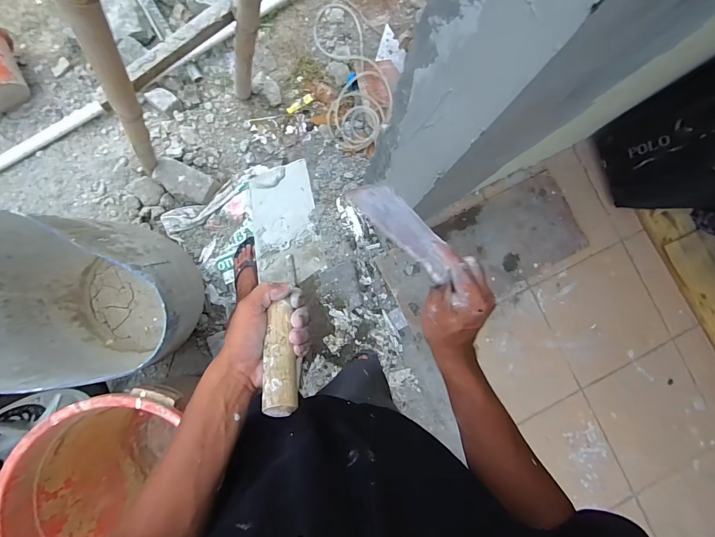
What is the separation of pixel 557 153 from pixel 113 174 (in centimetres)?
161.1

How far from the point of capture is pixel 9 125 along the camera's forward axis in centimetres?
143.7

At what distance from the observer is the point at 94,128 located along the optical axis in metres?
1.436

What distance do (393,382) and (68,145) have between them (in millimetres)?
1534

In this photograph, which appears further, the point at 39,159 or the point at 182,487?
the point at 39,159

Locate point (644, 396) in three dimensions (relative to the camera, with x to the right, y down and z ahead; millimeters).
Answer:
(1049, 466, 1379)

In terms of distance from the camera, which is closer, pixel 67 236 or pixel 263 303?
pixel 263 303

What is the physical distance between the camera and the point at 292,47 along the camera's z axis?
152.3cm

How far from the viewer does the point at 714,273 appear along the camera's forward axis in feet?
4.362

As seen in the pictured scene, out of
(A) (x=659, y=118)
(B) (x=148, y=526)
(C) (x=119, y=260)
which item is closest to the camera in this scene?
(B) (x=148, y=526)

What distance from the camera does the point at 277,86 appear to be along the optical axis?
58.83 inches

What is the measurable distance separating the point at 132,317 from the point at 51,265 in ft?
0.974

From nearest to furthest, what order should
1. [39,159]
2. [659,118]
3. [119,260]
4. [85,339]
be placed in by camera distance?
[119,260] < [659,118] < [85,339] < [39,159]

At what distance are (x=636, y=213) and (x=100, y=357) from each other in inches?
79.05

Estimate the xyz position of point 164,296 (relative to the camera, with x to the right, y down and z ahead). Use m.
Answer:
(-0.465, 0.067, 0.911)

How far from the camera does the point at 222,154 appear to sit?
149.5 cm

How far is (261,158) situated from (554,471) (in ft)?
5.209

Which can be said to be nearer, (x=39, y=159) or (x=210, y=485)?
(x=210, y=485)

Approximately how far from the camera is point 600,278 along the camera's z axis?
4.601 ft

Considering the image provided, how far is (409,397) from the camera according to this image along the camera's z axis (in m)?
1.443

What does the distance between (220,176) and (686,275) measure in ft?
5.833

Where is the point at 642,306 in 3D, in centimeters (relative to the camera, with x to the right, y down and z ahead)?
(105.9, 14.1, 140.6)

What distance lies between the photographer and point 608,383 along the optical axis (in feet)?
4.487
